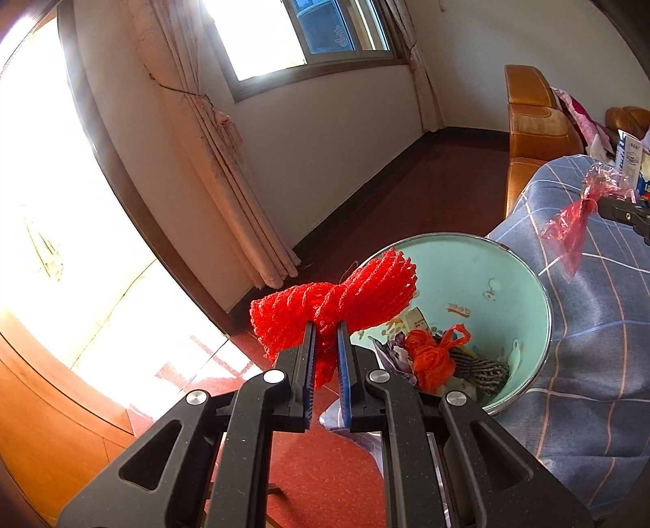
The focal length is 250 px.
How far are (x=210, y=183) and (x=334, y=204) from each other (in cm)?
79.0

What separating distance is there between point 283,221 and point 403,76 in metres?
1.723

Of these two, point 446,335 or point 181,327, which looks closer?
point 446,335

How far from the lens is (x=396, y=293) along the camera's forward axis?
14.6cm

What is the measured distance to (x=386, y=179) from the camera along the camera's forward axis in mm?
1711

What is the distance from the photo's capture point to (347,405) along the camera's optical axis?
69 millimetres

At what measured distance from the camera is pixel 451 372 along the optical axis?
0.238m

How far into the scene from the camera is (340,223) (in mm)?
1442

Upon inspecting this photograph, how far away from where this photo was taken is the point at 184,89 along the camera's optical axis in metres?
0.543

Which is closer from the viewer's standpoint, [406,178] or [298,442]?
[298,442]

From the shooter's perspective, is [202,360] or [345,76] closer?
[202,360]

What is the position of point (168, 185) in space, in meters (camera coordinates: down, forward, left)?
(-0.271, 0.689, 0.525)

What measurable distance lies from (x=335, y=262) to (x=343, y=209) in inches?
14.55

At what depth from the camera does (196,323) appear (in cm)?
120.9

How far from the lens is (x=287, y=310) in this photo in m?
0.120

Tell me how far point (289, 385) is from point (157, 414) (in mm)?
1269

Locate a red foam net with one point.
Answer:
(337, 301)

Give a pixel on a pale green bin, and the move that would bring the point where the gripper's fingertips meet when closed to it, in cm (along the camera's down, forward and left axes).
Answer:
(467, 268), offset (-3.2, 14.9, -17.9)

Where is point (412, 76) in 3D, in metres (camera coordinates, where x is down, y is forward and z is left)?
(-1.741, 1.701, -0.798)
